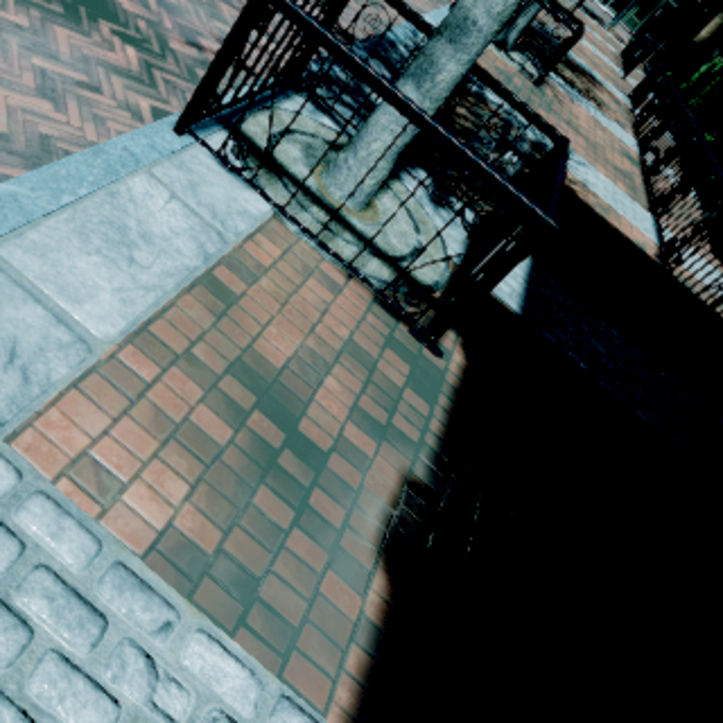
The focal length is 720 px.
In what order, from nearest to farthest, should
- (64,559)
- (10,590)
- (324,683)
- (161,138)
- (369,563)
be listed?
(10,590) → (64,559) → (324,683) → (369,563) → (161,138)

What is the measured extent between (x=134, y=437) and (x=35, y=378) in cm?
42

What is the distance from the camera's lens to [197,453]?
2.81 m

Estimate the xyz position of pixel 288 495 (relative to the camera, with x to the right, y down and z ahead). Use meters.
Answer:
(-0.32, 0.54, 2.98)

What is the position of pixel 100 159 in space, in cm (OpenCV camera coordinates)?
(-136, -105, 353)

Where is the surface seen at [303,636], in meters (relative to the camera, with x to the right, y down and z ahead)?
(-0.22, 0.96, 2.61)

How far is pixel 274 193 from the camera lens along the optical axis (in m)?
4.45

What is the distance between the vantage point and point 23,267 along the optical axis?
2.77 metres

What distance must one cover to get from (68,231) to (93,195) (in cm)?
35

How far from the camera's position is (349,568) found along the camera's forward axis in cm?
296

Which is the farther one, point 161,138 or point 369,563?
point 161,138

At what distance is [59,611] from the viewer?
6.81 ft

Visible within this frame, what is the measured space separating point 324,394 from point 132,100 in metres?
2.40

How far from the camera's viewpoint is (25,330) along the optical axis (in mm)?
2591

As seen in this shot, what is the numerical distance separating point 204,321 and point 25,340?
0.91 m

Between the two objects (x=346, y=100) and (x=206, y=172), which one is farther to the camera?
(x=346, y=100)

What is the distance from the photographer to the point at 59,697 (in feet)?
6.37

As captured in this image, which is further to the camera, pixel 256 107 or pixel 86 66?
pixel 256 107

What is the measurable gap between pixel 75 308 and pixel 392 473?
5.37 ft

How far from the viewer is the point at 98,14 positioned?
485cm

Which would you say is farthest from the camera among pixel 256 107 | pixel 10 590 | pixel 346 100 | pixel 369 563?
pixel 346 100

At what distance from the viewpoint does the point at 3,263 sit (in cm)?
272

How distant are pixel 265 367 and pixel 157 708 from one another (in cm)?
163
